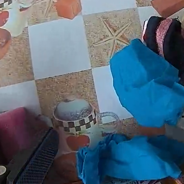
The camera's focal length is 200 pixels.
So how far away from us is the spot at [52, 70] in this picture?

22 cm

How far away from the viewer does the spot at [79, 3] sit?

21 cm

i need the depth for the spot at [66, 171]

23 cm

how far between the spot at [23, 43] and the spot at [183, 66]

18 cm

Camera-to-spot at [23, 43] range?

22 cm

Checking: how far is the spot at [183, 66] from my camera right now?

17 cm

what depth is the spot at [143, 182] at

18 cm

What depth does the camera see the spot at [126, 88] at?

17 cm

